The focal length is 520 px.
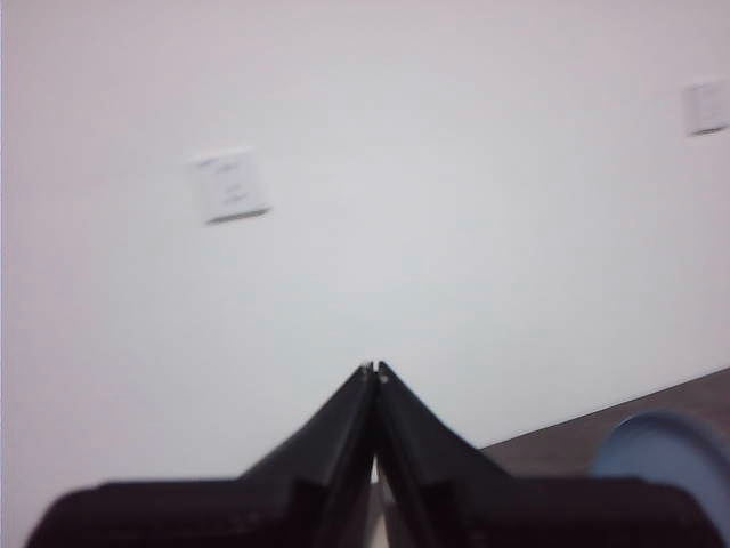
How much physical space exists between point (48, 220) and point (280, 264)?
319mm

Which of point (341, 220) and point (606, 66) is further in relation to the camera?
point (606, 66)

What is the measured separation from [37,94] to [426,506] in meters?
0.826

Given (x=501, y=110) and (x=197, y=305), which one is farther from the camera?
(x=501, y=110)

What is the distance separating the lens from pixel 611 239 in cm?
91.5

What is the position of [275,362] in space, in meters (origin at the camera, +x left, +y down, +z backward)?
(0.154, 0.138, -0.813)

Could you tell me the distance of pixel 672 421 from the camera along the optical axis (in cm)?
56.5

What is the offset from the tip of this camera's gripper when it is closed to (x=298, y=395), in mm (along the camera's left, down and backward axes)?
(120, 167, -696)

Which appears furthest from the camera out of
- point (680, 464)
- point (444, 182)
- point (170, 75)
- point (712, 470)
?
point (444, 182)

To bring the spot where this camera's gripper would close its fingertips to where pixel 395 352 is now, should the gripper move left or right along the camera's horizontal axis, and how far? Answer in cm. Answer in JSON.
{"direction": "right", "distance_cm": 3.6}

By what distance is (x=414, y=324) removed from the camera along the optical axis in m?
0.856

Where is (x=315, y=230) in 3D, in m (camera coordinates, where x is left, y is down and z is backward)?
(0.090, -0.069, -0.797)

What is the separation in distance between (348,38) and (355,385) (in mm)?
754

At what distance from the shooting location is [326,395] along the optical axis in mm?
840

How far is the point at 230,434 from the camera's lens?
81.2 cm

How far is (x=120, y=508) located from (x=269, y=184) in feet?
2.450

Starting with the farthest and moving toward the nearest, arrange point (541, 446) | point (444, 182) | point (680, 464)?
point (541, 446), point (444, 182), point (680, 464)

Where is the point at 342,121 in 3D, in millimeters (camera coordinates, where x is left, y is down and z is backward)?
(46, -231, -782)

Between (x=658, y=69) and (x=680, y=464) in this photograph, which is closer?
(x=680, y=464)

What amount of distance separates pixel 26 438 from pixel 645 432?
0.824 meters

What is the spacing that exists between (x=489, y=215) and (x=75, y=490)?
2.511 ft

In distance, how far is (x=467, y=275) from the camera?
0.864 metres

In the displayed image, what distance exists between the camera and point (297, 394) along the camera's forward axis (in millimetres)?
828

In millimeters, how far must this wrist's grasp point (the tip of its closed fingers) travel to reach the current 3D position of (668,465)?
566

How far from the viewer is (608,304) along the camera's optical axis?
935 mm

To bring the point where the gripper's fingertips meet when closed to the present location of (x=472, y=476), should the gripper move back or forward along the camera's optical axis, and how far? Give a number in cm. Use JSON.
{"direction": "back", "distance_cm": 5.4}

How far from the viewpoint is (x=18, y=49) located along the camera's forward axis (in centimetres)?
68.9
